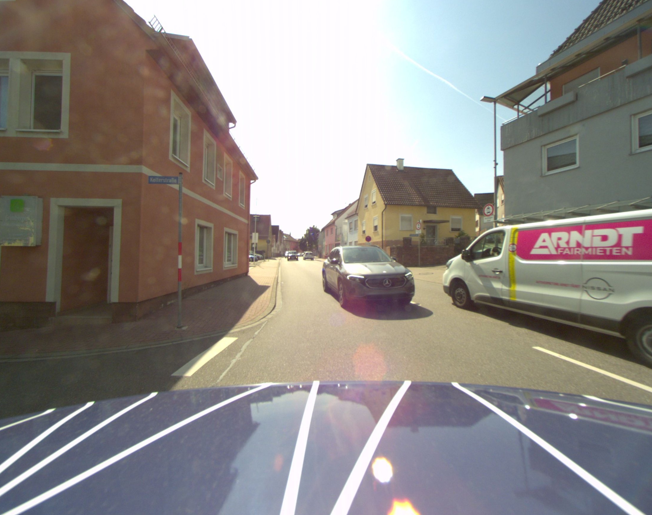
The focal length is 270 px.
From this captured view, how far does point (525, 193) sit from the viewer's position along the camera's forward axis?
11671 mm

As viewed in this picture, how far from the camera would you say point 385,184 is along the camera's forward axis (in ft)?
83.7

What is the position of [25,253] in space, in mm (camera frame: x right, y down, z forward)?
(-5557, -82, 4802)

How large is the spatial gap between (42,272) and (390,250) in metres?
20.7

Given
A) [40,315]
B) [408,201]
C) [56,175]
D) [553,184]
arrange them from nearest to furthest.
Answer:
[56,175] → [40,315] → [553,184] → [408,201]

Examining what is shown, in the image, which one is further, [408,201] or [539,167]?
[408,201]

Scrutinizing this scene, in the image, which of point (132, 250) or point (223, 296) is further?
point (223, 296)

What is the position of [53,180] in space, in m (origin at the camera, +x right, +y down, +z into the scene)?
(-4.97, -1.41, 4.70)

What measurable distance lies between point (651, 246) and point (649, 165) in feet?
26.5

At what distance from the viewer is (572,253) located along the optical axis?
164 inches

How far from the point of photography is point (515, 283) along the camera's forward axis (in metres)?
5.13

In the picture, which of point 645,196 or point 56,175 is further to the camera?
point 645,196

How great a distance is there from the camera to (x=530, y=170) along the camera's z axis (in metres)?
11.5

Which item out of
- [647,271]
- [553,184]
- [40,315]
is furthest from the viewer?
[553,184]

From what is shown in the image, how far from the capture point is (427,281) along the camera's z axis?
13.9 metres

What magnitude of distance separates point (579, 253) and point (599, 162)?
27.4 ft

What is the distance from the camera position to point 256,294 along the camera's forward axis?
9.60 m

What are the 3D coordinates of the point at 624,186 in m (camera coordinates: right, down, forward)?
(9.50, -2.28, 8.86)

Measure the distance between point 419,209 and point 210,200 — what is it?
19.6m

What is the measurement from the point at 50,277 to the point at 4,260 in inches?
29.2

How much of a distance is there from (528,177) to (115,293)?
1466 cm

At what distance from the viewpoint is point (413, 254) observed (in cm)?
2057

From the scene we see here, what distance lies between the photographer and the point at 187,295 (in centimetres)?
791
